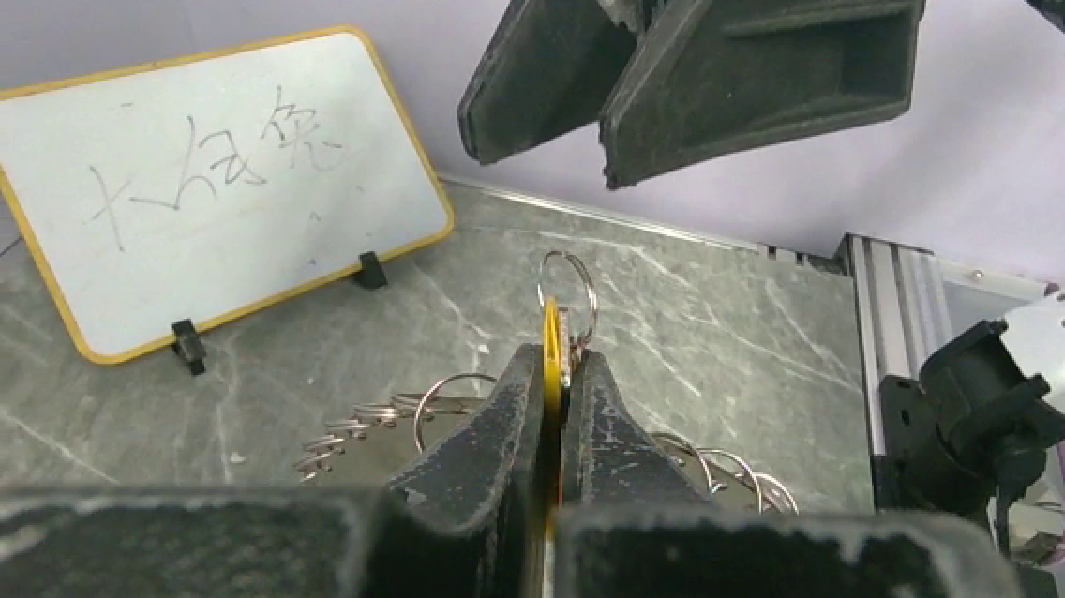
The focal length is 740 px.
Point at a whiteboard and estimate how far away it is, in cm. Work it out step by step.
Location: (201, 190)
Edge pixels: (172, 60), (267, 304)
Apparent size = sqrt((267 - 172)^2 + (304 - 60)^2) = 262 px
True size ≈ 21.2 cm
Distance from the camera = focal length * true size / apparent size = 740 * 21.2 / 262 = 59.9 cm
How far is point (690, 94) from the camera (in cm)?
13.6
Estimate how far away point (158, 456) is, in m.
0.49
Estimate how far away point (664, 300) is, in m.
0.67
